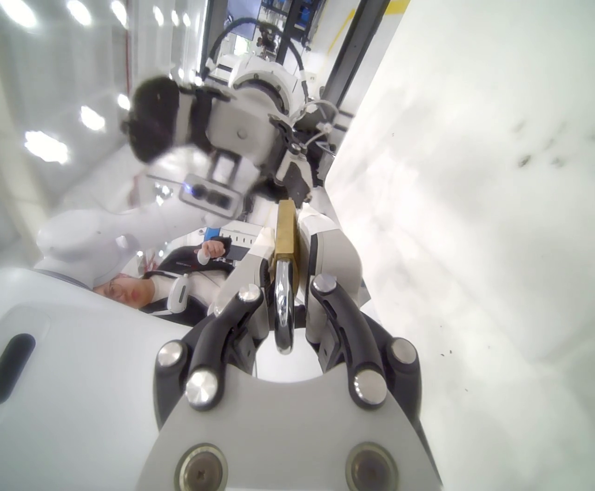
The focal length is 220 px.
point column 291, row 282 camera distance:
0.3 ft
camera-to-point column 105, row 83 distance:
10.7 ft
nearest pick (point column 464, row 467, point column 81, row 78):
point column 464, row 467
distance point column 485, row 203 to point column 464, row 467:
0.7 ft
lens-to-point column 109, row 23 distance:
9.6 ft
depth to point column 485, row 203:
0.6 ft
